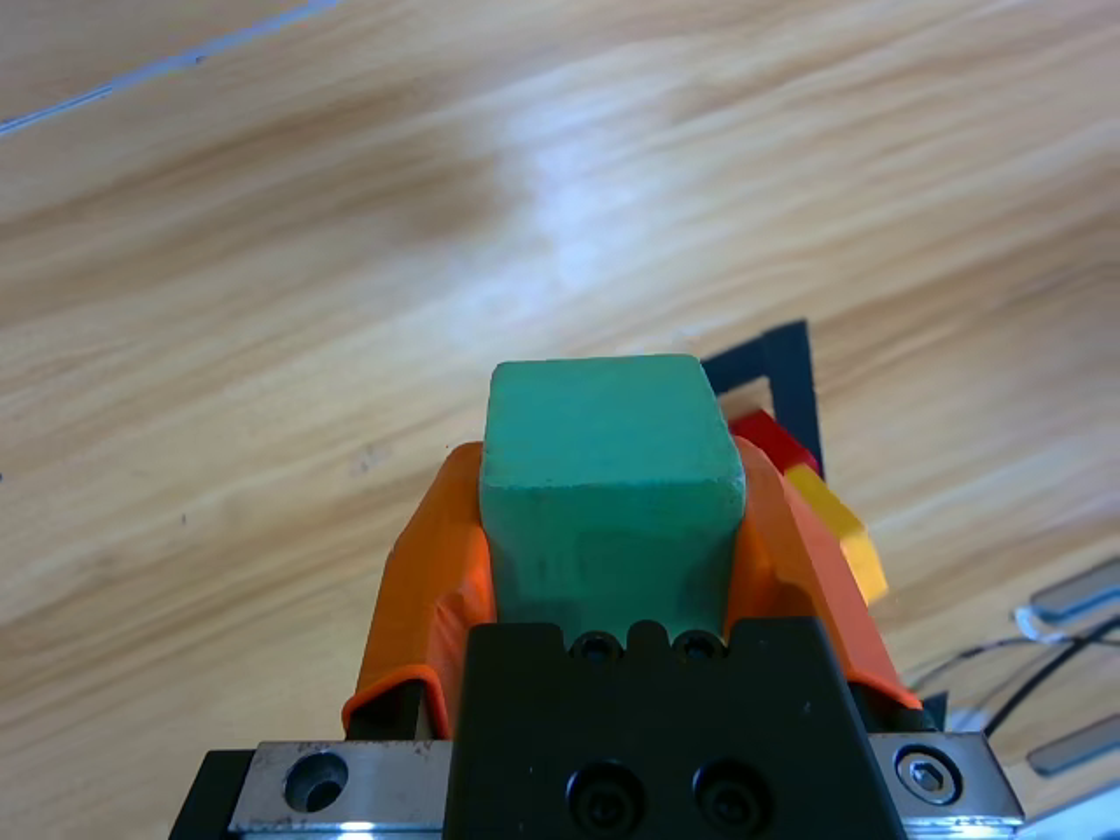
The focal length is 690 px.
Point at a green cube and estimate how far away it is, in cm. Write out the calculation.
Position in the image: (611, 482)
Edge pixels: (480, 503), (744, 494)
Apparent span = sqrt((744 - 480)^2 + (503 - 494)^2) = 264 px
Real span: about 4.1 cm
Depth = focal length * real span / apparent span = 690 * 4.1 / 264 = 10.7 cm
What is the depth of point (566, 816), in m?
0.060
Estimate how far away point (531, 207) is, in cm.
22.7
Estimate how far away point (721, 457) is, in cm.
11.0
